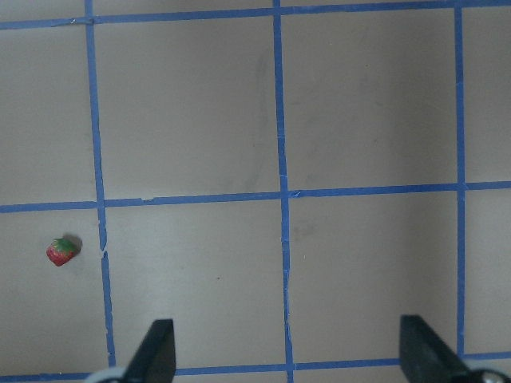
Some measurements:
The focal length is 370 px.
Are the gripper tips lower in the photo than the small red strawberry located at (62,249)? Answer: yes
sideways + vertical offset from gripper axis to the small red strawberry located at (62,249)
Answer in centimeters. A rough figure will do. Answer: left: 26 / down: 5
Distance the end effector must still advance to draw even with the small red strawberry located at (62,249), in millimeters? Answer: 302
